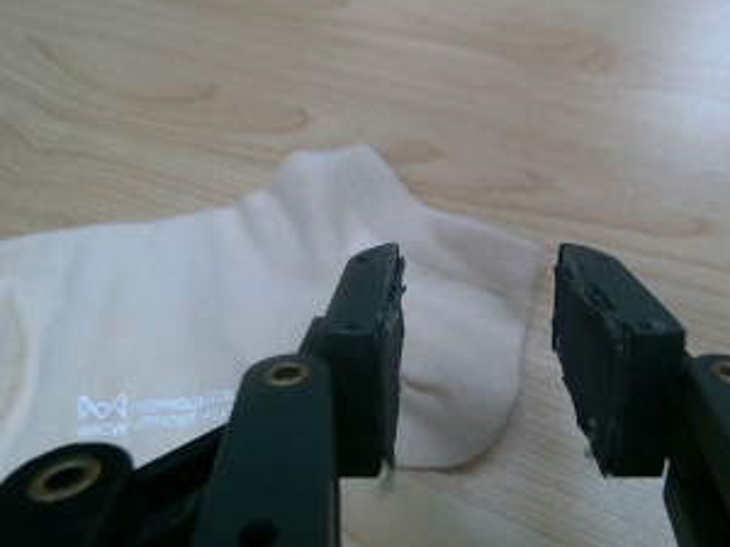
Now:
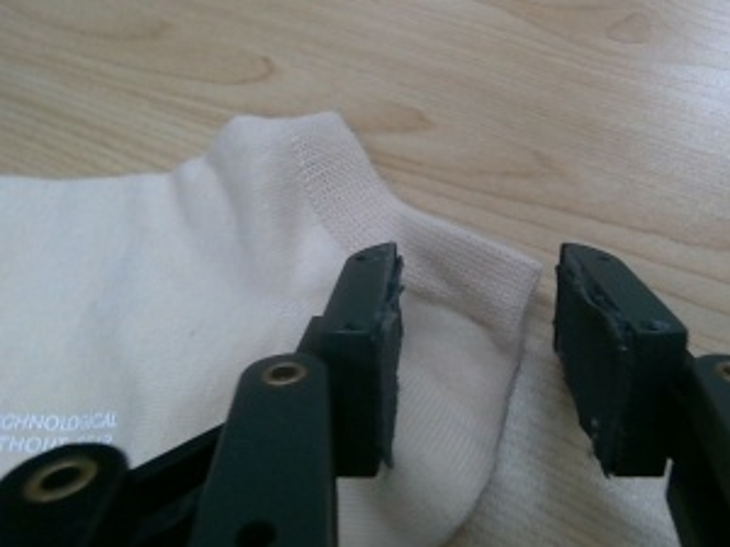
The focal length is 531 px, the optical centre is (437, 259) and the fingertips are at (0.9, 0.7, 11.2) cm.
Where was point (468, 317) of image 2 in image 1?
[486, 290]
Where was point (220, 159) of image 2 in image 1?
[279, 187]
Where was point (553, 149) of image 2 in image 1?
[542, 166]
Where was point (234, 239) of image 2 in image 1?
[298, 245]
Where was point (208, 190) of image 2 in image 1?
[271, 212]
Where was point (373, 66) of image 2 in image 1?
[389, 109]
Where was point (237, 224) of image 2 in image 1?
[299, 233]
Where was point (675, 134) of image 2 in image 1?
[639, 147]
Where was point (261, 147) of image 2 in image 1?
[314, 172]
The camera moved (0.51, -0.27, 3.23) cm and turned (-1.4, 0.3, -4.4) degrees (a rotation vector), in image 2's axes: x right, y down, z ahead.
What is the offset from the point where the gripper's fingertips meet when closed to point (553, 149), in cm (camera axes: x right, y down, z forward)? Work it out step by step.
Match in image 1: (542, 166)
Lens distortion: small
Corrected for the turn = (542, 166) rotated by (1.4, -0.3, 4.4) degrees = (547, 161)
Parallax in y = 161 - 149 = 12 px
Pixels from centre = 161 - 259 = -98 px
Depth = (focal length * move down - pixels from centre * move ahead) / parallax = (531 * (-0.27) - (-98) * 3.23) / 12 = (-143.37 - (-316.54)) / 12 = 173.17 / 12 = 14.4 cm
Right of the camera = (x - centre x) * depth / focal length = (553 - 437) * 14.4 / 531 = 3.1 cm
Down from the camera = (y - centre y) * depth / focal length = (149 - 259) * 14.4 / 531 = -3.0 cm
From the fingertips = (right, down, depth) - fingertips = (3.1, -3.0, 14.4) - (0.9, 0.7, 11.2) = (2.2, -3.7, 3.2) cm
Between the fingers? no
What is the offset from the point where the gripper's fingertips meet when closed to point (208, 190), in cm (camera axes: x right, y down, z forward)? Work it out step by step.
Match in image 1: (271, 212)
Lens distortion: small
Corrected for the turn = (271, 212) rotated by (1.4, -0.3, 4.4) degrees = (272, 186)
Parallax in x = 272 - 208 = 64 px
Pixels from centre = 272 - 437 = -165 px
Depth = (focal length * move right - pixels from centre * move ahead) / parallax = (531 * 0.51 - (-165) * 3.23) / 64 = (270.81 - (-532.95)) / 64 = 803.76 / 64 = 12.6 cm
Right of the camera = (x - centre x) * depth / focal length = (208 - 437) * 12.6 / 531 = -5.4 cm
Down from the camera = (y - centre y) * depth / focal length = (190 - 259) * 12.6 / 531 = -1.6 cm
From the fingertips = (right, down, depth) - fingertips = (-5.4, -1.6, 12.6) - (0.9, 0.7, 11.2) = (-6.3, -2.3, 1.4) cm
Between the fingers? no
